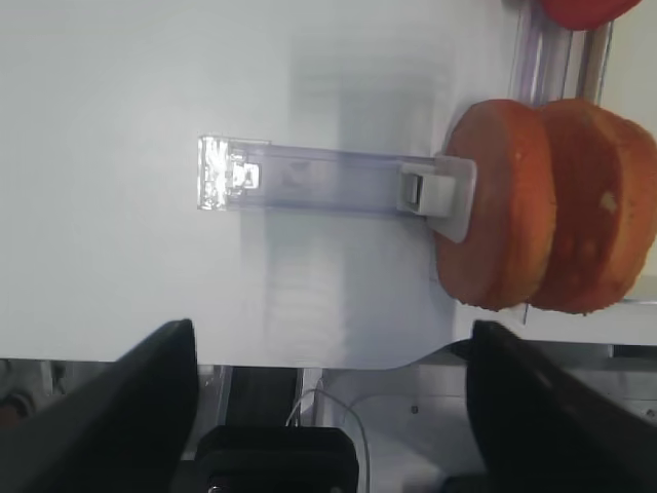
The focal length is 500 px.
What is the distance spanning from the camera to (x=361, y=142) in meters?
0.272

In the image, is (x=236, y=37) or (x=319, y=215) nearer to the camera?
(x=236, y=37)

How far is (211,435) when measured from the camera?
303 mm

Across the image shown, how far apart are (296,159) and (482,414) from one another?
7.31 inches

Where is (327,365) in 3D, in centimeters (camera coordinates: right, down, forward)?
(-0.1, 8.4, 29.8)

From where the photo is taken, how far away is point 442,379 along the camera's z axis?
0.548m

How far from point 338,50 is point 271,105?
4.5cm

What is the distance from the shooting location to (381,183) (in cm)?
27.7

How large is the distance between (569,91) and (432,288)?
132mm

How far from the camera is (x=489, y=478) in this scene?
57.9 cm

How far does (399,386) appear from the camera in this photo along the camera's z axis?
0.546 metres

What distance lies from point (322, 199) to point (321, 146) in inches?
1.15

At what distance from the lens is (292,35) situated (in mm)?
259

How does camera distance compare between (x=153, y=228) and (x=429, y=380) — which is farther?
(x=429, y=380)

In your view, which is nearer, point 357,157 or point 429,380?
point 357,157

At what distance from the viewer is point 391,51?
265 mm

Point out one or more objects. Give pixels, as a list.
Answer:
- clear plastic holder (308, 178)

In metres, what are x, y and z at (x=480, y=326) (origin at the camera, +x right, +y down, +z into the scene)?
(0.034, 0.023, 0.112)
